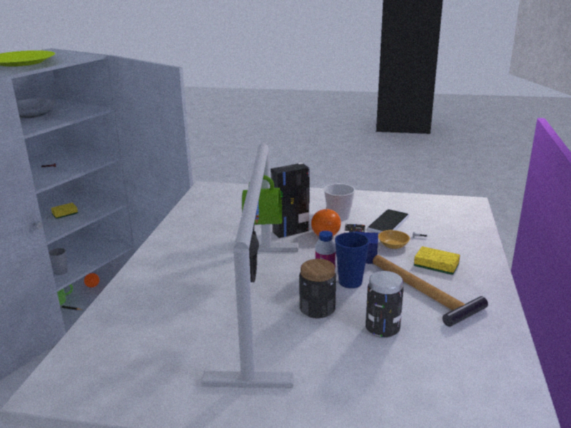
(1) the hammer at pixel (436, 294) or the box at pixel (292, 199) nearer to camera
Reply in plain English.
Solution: the hammer
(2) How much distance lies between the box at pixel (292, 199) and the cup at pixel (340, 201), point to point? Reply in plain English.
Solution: About 15 cm apart.
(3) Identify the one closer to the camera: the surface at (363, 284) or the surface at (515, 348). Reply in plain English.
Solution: The surface at (515, 348) is nearer.
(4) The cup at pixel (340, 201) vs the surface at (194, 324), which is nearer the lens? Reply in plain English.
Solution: The surface at (194, 324), by the look of it.
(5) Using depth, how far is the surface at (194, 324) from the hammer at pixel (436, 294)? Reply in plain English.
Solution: Around 51 cm, point to point.
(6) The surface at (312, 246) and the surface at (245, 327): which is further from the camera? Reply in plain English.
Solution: Farther: the surface at (312, 246)
